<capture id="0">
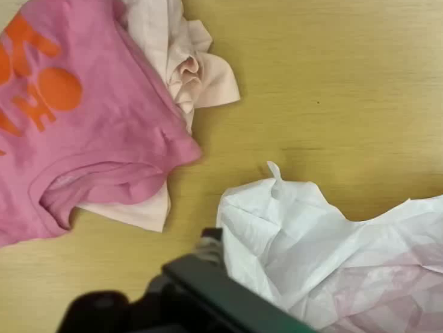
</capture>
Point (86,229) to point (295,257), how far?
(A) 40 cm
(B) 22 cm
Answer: B
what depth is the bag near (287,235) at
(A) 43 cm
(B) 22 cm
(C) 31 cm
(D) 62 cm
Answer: A
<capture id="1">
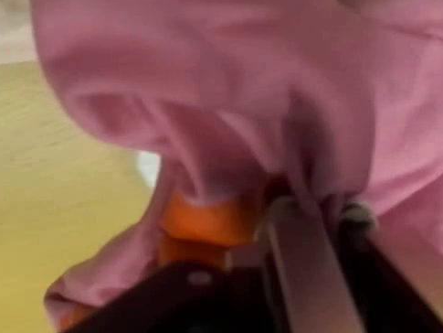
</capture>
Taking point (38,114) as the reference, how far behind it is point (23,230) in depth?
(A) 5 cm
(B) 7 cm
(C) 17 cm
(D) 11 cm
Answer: B
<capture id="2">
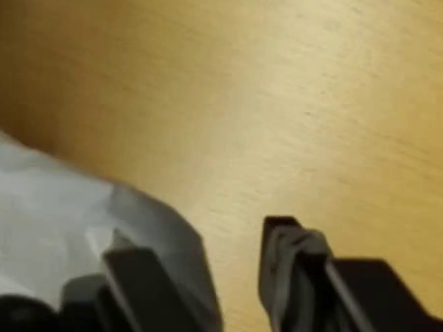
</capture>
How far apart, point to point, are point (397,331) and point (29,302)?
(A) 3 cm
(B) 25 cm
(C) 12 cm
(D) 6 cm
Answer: D
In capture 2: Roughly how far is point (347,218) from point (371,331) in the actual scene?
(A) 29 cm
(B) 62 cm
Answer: A
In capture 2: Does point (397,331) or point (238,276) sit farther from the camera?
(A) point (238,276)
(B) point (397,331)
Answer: A
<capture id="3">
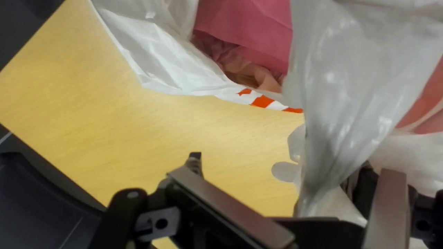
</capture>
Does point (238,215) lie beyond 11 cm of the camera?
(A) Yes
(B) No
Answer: B
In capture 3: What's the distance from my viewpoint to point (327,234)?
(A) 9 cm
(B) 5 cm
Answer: A
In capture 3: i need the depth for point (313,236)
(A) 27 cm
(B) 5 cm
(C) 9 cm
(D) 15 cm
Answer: C
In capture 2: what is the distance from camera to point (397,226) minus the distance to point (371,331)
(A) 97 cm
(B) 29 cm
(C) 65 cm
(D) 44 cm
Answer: B
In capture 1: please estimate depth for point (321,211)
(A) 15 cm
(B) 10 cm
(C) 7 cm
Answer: A
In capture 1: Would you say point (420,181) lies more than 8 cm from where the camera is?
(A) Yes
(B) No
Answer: A
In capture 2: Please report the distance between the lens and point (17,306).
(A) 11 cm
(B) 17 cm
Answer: A
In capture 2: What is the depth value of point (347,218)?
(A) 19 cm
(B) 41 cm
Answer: B
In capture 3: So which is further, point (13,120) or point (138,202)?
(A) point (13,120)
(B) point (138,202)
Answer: A
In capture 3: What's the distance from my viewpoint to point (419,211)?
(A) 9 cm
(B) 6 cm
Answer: A
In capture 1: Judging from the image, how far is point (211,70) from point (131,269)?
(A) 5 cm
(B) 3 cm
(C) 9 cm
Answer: A
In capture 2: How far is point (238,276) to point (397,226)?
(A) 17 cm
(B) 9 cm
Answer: B
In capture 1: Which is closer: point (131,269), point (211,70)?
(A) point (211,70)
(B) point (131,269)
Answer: A
